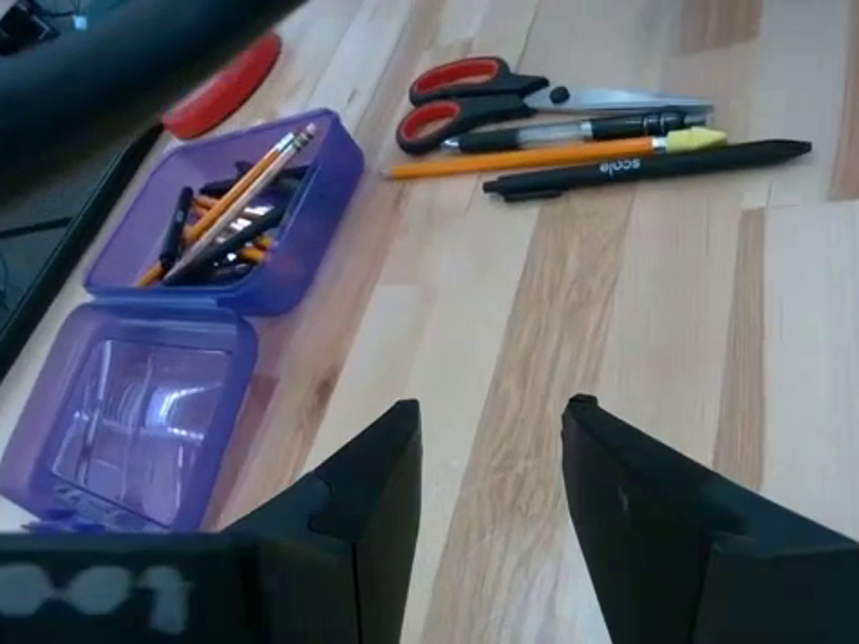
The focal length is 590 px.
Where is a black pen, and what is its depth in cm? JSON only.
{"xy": [756, 154], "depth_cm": 23.4}
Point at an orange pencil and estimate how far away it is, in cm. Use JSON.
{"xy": [693, 138], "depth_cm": 25.2}
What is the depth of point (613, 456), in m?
0.080
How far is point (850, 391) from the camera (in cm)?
18.1
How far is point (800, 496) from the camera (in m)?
0.174
